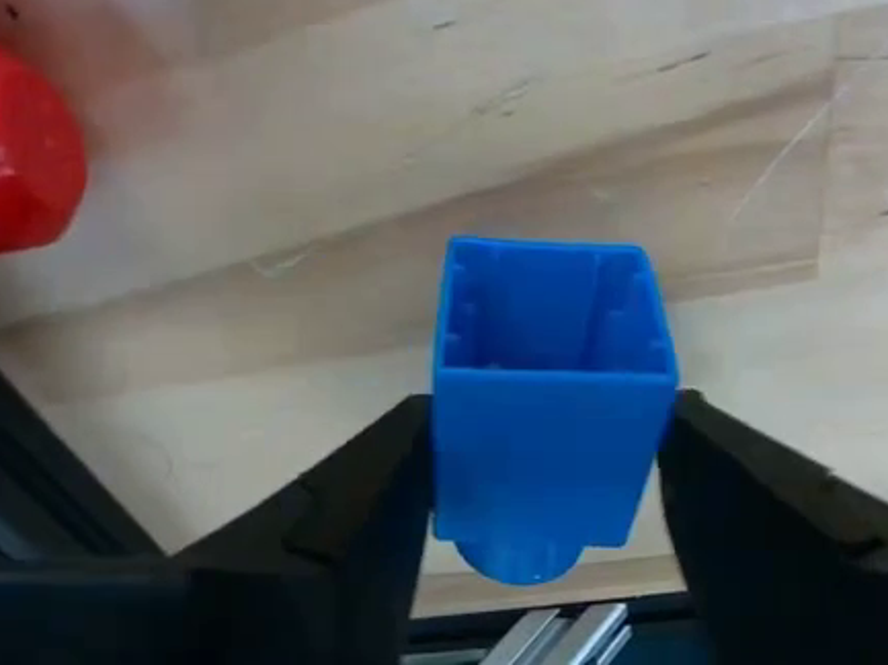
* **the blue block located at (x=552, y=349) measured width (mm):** 31
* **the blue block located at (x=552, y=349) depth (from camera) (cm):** 11.3
